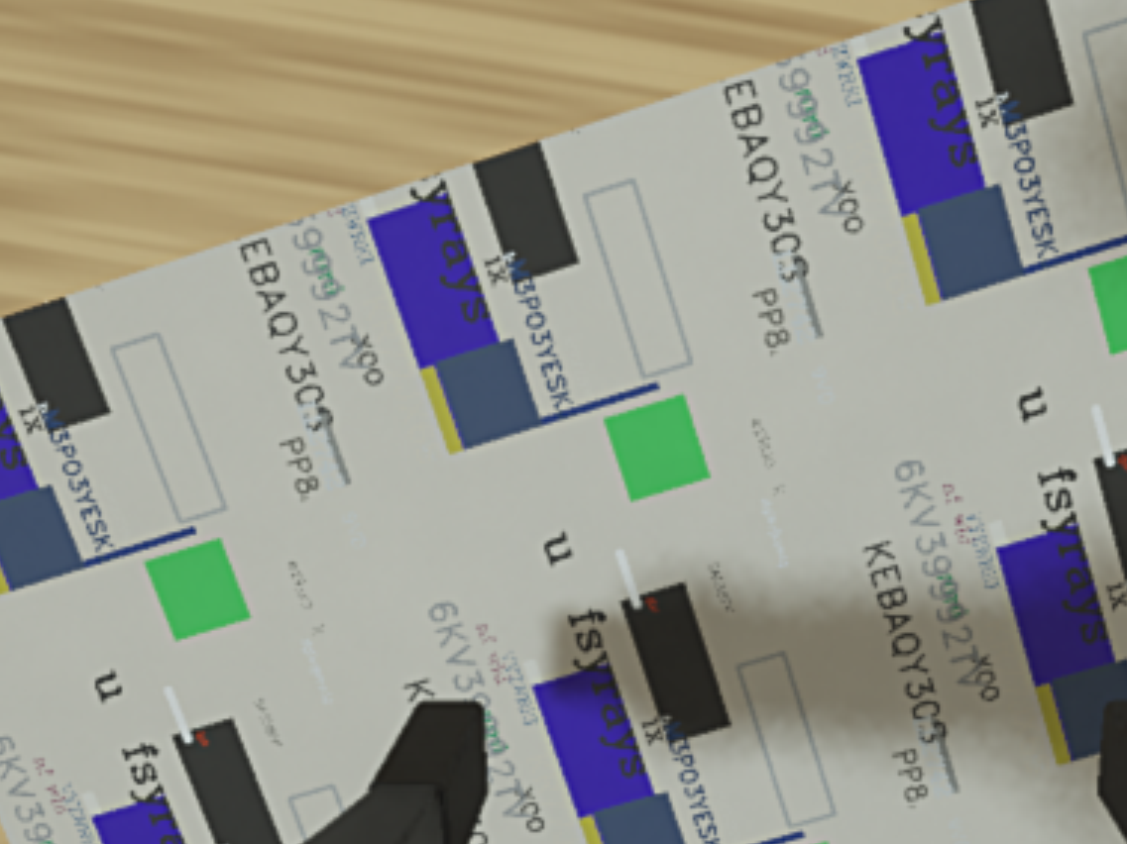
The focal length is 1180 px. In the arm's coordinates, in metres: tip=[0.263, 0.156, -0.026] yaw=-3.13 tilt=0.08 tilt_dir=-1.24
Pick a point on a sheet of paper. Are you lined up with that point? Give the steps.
Sheet of paper: at (947, 491)
Where the gripper would land: (787, 669)
Offset right in the image ≈ 0.026 m
Offset up in the image ≈ 0.031 m
Image right, in the arm's axes = (cos(yaw), sin(yaw)) = (cos(-3.13), sin(-3.13)) = (-1.000, -0.012)
Image up, in the arm's axes = (-sin(yaw), cos(yaw)) = (0.012, -1.000)
Move = offset right · image right + offset up · image up = 0.026 · (-1.000, -0.012) + 0.031 · (0.012, -1.000) = (-0.026, -0.031) m
Target = tip + move = (0.263, 0.156) + (-0.026, -0.031) = (0.237, 0.125) m
Length of the move = √((-0.026)² + (-0.031)²) = 0.040 m
Lined up (within 0.02 m)? 0.040 ≥ 0.02, so no
